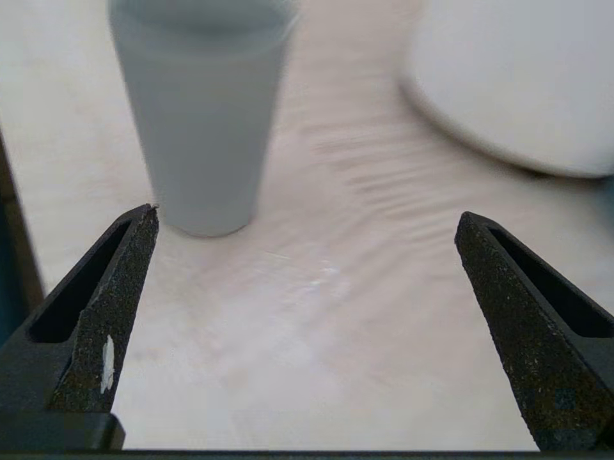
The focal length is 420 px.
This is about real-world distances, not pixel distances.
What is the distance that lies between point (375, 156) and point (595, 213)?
0.509ft

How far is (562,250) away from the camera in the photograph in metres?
0.28

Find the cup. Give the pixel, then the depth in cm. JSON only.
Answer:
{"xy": [201, 115], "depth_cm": 18.1}

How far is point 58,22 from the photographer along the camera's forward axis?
40.1cm

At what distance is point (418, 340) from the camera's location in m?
0.22

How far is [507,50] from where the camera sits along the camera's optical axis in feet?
0.92

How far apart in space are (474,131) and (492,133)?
0.01 meters

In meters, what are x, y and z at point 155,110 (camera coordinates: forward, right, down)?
(0.183, -0.068, -0.054)

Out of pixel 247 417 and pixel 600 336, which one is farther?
pixel 247 417

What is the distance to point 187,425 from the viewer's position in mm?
175

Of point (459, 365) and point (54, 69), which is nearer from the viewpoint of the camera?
point (459, 365)

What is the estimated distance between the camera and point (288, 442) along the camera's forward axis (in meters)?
0.18

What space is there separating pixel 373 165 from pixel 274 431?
20.1 centimetres

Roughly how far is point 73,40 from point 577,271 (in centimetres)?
45.0

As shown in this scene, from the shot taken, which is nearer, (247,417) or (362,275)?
(247,417)

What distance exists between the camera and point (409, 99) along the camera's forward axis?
384mm

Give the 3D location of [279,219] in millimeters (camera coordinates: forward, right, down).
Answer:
(265, -18, -7)

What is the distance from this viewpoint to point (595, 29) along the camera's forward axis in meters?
0.25
